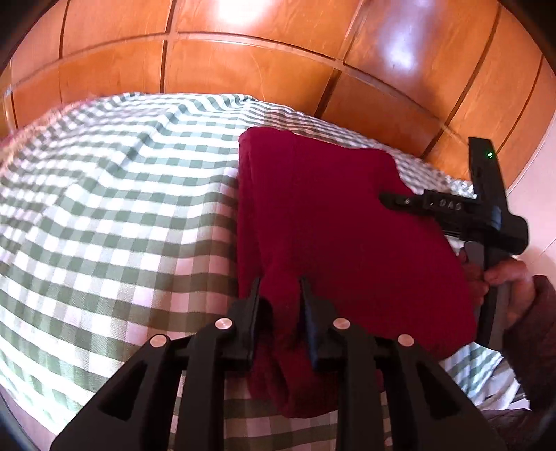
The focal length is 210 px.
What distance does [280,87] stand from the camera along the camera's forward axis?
40.3cm

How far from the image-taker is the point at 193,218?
17.7 cm

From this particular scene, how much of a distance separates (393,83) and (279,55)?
28.4 cm

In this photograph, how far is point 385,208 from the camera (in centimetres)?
17.5

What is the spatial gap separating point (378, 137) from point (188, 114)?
481 millimetres

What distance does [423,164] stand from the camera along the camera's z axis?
45.9 cm

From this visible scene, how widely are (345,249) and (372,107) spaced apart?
47.9cm

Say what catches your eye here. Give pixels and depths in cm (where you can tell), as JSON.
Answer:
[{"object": "green-and-white checked bedspread", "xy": [115, 208], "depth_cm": 15.9}, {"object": "dark red cloth", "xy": [334, 222]}]

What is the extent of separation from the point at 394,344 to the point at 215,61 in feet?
1.731

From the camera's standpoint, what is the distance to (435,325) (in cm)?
11.6

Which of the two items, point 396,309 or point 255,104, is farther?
point 255,104

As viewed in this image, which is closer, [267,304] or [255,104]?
[267,304]

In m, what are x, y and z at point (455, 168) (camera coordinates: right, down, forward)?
(0.666, -0.240, 0.563)

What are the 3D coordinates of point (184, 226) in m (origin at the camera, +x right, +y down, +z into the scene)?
(-0.080, -0.005, 0.171)

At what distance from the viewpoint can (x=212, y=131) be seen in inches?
10.17

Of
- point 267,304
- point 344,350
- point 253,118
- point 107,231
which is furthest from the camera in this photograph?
point 253,118

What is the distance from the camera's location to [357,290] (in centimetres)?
12.6

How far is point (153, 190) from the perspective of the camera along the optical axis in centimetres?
18.6
